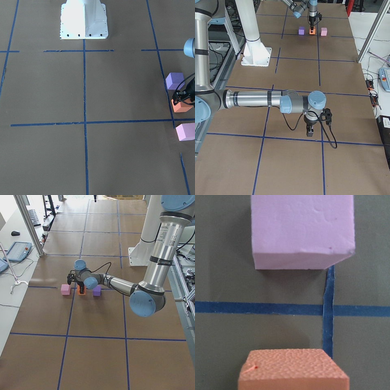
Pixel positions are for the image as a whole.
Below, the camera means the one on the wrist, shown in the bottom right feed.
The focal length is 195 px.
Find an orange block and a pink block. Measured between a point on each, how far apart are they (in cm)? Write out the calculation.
Orange block: pixel (293, 372), depth ≈ 11.1 cm
Pink block: pixel (302, 230), depth ≈ 11.6 cm
Offset in the image plane ≈ 8.3 cm
Depth offset = 11.6 - 11.1 = 0.5 cm
Straight-line distance = sqrt(offset in the image plane^2 + depth offset^2) = sqrt(8.3^2 + 0.5^2) = 8.3 cm
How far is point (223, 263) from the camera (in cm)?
17.1
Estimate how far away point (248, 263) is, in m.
0.173
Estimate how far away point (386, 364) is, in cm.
17.9
